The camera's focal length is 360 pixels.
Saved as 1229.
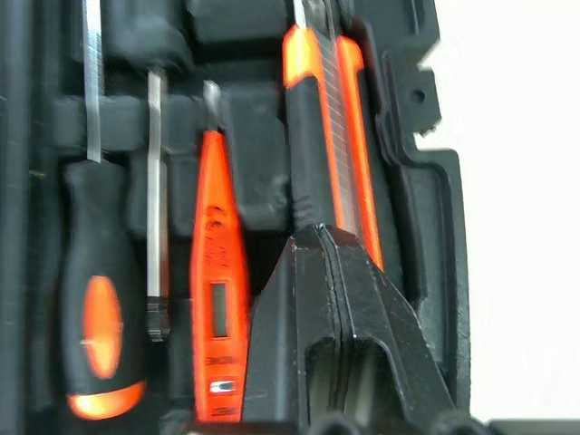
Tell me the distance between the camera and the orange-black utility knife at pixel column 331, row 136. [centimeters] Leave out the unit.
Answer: 11.6
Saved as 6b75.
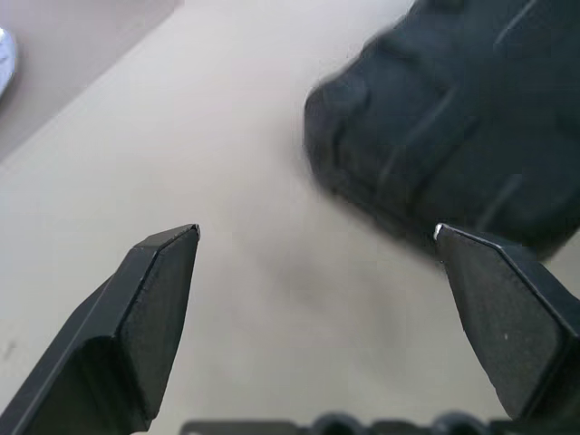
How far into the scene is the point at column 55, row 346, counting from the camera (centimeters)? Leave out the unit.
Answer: 5.7
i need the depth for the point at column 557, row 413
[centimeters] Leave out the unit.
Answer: 6.2
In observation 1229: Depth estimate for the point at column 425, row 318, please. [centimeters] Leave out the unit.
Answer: 11.1
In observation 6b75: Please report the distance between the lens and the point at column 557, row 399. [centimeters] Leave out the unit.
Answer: 6.2
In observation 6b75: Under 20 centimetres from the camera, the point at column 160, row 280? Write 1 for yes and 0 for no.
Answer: 1
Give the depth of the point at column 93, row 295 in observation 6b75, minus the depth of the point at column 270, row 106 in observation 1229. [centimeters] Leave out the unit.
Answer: -5.4
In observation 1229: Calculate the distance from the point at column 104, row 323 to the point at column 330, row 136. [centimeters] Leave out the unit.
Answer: 9.1
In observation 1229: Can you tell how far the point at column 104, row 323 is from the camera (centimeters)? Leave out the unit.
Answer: 10.7
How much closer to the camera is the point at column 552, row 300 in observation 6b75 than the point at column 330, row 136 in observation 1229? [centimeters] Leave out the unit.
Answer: 5.3
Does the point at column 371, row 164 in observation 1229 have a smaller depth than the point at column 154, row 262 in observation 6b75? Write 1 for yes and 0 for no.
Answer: 0
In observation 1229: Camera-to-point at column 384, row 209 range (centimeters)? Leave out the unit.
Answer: 12.1
